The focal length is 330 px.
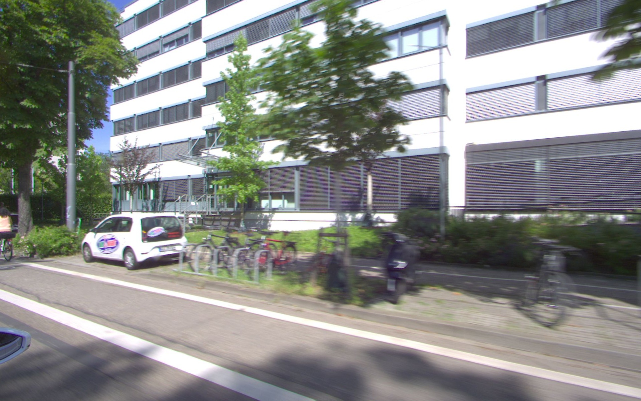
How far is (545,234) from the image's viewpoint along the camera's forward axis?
8.86m

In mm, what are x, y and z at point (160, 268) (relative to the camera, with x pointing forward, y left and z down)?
(8302, 4063, 1508)

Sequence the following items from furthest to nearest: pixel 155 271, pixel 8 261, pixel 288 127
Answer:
pixel 8 261 > pixel 155 271 > pixel 288 127

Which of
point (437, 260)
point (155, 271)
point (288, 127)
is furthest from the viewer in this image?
point (437, 260)

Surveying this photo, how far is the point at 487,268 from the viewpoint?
849 centimetres

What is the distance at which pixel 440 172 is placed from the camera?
54.8ft

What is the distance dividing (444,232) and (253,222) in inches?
548

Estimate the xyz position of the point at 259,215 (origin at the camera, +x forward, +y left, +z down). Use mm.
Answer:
(21052, 3924, 510)

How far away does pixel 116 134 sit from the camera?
111 ft

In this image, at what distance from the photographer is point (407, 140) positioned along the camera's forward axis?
52.6 ft

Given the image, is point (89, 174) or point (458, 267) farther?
point (89, 174)

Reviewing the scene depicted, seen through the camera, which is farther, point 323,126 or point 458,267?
point 458,267

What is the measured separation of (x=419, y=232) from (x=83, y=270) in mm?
9747

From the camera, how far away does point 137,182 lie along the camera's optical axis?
2703 cm

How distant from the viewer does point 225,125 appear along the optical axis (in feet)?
23.3

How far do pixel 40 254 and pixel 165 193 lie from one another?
18534mm

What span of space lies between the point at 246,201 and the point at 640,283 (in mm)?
15581

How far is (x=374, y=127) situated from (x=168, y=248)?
18.7 ft

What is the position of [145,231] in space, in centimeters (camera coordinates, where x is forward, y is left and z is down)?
(937, 501, 68)

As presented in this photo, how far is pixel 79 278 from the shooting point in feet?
24.4

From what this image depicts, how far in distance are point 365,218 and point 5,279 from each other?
13.7 meters

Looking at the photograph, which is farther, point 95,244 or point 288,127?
point 95,244

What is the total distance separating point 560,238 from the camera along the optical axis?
8.08 m
